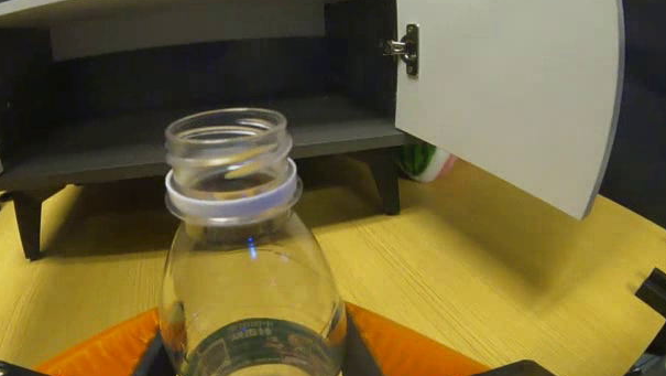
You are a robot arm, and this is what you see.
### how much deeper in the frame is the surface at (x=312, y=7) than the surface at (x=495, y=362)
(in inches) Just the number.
11.2

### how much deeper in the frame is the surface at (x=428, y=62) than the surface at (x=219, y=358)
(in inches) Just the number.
8.6

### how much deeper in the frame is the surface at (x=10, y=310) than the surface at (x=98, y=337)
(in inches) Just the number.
4.7

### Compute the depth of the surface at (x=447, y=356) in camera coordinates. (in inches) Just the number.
4.1

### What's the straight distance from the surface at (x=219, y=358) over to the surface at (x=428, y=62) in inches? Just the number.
12.7

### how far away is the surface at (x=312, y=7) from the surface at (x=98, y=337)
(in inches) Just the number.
23.5

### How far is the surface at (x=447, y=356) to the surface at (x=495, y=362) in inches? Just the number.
7.8

